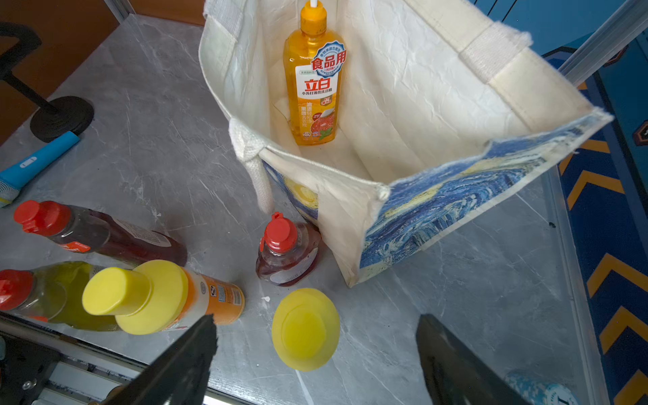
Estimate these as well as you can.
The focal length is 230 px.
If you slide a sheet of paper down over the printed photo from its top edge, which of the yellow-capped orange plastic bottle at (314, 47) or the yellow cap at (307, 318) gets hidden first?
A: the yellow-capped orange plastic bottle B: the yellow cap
A
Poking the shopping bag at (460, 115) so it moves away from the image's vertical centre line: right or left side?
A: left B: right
A
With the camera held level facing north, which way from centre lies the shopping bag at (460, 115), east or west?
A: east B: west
A
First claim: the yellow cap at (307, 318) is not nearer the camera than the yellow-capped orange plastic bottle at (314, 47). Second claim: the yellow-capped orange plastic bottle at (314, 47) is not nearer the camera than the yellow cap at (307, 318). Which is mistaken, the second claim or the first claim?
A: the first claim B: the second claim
A
